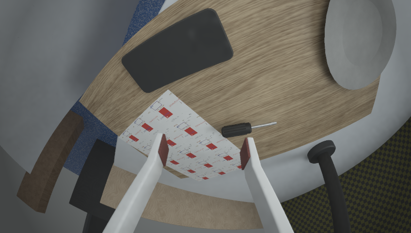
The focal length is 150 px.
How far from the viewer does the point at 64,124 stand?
103.2cm

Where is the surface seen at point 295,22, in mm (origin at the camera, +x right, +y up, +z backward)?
(117, 120, -144)

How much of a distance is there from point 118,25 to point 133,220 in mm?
777

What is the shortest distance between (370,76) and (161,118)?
0.424 meters

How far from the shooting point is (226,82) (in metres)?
0.217

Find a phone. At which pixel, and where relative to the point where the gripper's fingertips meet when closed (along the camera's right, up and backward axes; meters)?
[178,50], offset (-0.033, 0.105, -0.058)

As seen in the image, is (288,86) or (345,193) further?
(345,193)

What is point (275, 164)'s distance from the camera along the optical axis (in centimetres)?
39.1

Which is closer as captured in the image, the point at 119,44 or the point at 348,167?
the point at 348,167

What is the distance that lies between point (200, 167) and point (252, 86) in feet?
0.904

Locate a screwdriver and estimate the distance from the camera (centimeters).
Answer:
(241, 129), 26.0 centimeters

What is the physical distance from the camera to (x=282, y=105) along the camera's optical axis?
24.1 cm

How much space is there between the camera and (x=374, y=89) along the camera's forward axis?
0.605 feet

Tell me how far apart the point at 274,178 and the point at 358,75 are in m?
0.417

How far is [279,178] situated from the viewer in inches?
18.17

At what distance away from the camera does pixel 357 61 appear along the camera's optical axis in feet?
0.504

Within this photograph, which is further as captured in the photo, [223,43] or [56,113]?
[56,113]

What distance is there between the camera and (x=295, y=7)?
0.425ft

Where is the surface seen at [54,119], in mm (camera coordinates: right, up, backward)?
(-559, -10, -362)
